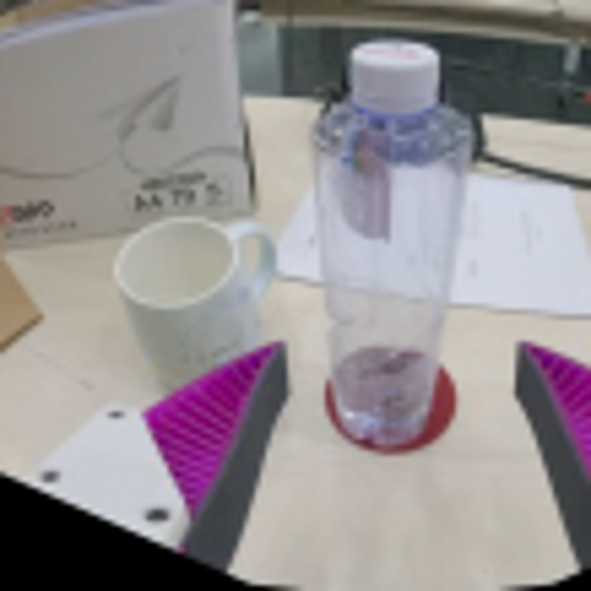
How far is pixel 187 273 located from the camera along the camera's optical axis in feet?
1.10

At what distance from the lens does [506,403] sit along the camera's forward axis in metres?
0.31

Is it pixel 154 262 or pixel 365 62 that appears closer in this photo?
pixel 365 62

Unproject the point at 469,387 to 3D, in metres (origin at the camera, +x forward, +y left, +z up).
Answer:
(0.322, -0.119, -0.071)

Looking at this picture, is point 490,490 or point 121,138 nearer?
point 490,490

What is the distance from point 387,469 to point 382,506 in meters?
0.03

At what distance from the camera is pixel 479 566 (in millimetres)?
230

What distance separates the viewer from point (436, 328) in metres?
0.21

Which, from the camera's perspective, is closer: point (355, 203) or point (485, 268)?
point (355, 203)

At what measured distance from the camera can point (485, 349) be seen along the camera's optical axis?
0.34 metres

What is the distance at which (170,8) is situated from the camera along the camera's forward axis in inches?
12.51

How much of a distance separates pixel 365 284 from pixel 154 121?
290 mm

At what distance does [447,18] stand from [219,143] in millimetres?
1383

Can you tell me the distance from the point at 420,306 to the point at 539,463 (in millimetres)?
168

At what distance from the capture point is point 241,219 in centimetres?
47.6

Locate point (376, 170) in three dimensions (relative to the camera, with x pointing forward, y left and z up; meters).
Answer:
(0.151, -0.027, 0.041)

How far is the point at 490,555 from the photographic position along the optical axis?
0.23 meters

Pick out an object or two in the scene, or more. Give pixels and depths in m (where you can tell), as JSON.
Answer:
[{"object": "white box", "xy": [100, 111], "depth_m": 0.371}, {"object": "tabletop", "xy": [501, 436], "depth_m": 0.291}, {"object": "clear plastic bottle", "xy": [387, 246]}, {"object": "white cup", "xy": [187, 290]}]
